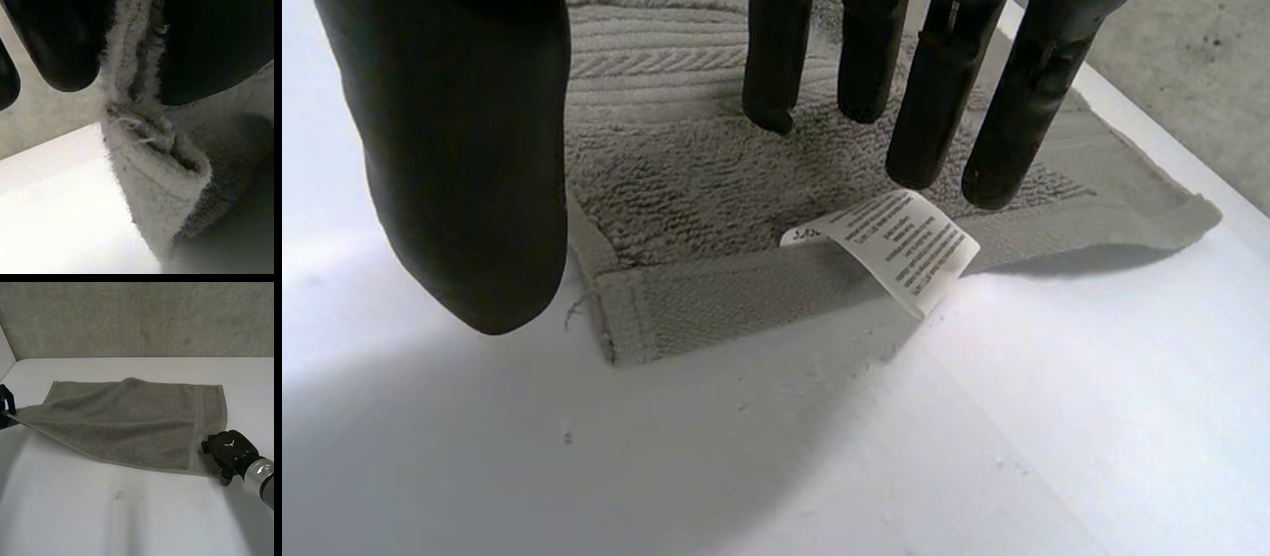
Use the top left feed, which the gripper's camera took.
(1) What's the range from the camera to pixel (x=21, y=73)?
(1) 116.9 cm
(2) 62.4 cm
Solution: (2)
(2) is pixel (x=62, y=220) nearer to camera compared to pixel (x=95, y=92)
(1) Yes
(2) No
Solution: (1)
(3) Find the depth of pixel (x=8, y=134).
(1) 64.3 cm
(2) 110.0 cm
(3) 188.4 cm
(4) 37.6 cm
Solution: (1)
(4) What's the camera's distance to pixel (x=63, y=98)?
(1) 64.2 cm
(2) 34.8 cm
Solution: (1)
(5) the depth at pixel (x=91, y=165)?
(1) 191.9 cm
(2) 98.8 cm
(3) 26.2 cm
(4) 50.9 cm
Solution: (4)
